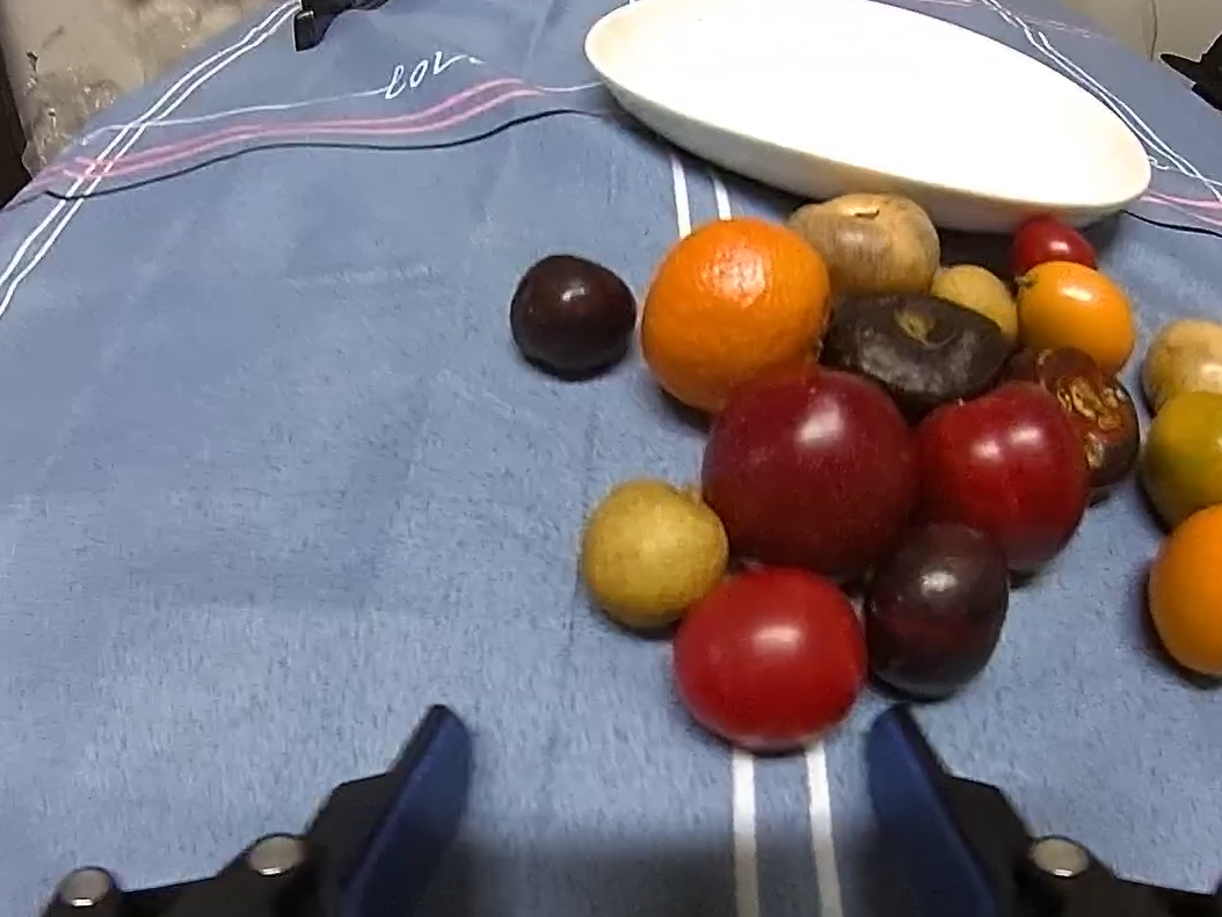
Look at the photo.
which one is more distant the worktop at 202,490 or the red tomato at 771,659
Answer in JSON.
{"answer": "worktop"}
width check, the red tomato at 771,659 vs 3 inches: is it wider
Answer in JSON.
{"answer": false}
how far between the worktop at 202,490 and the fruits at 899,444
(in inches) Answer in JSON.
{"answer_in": 6.3}
